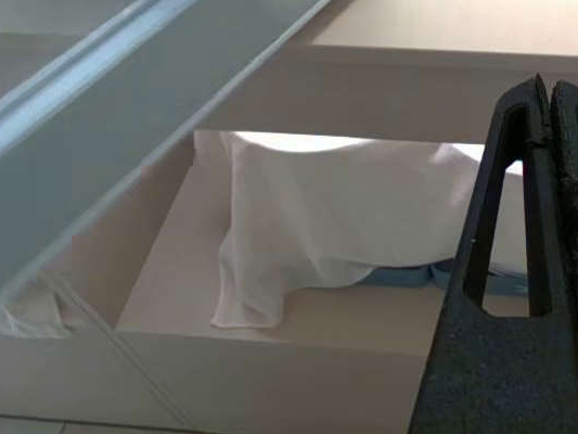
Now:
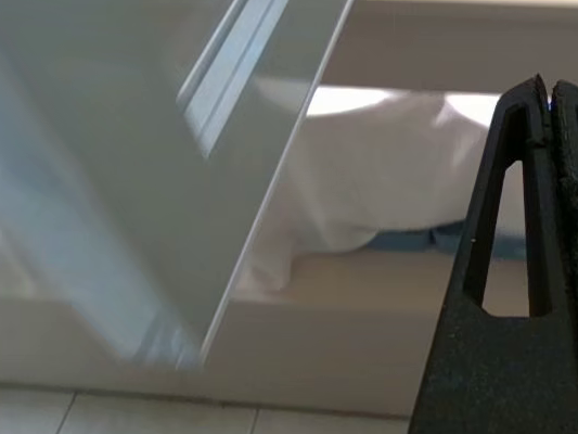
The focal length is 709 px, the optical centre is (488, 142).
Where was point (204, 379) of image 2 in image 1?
[196, 412]
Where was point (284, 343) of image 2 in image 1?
[277, 380]
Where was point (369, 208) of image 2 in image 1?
[364, 245]
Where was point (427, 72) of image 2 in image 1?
[424, 122]
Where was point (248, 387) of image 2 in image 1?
[242, 420]
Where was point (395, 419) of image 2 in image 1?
out of view
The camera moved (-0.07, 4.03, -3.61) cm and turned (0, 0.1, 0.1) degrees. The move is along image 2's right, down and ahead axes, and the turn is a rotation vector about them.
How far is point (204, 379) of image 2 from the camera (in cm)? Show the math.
Same point in image 1: (196, 412)
Lens distortion: small
With the camera's turn undone = (196, 412) rotated by (0, -0.1, -0.1) degrees = (195, 413)
Shift in y = 413 − 379 = 34 px
Pixels from centre = 413 − 142 = 271 px
Depth = (focal length × move down − pixels from centre × move ahead) ÷ shift = (709 × 4.03 − 271 × (-3.61)) ÷ 34 = (2857.27 − (-978.31)) ÷ 34 = 3835.58 ÷ 34 = 112.8 cm
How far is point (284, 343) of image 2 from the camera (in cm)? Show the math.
Same point in image 1: (277, 380)
Lens distortion: small
With the camera's turn undone = (277, 380) rotated by (0, -0.1, -0.1) degrees = (276, 380)
Shift in y = 380 − 343 = 37 px
Pixels from centre = 380 − 142 = 238 px
Depth = (focal length × move down − pixels from centre × move ahead) ÷ shift = (709 × 4.03 − 238 × (-3.61)) ÷ 37 = (2857.27 − (-859.18)) ÷ 37 = 3716.45 ÷ 37 = 100.4 cm
